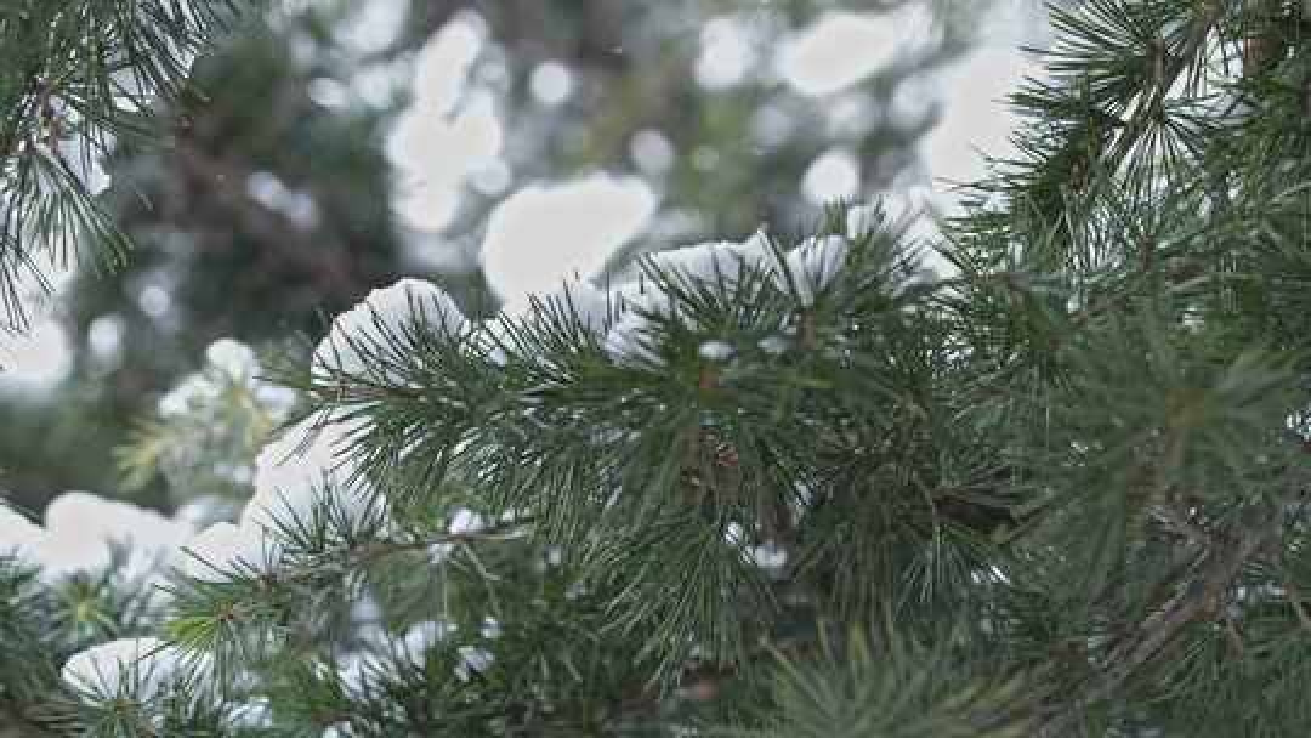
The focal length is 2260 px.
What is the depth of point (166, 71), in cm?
96.3
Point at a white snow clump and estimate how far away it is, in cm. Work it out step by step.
Position in the image: (384, 326)
Edges: (314, 358), (450, 297)
Size in the image = √((450 - 314)² + (358 - 297)²) = 149 px
Physical size ≈ 6.0 cm
Depth = focal length · physical size / size in the image = 2260 · 6.0 / 149 = 91.0 cm
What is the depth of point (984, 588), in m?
0.94
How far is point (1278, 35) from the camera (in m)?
0.97
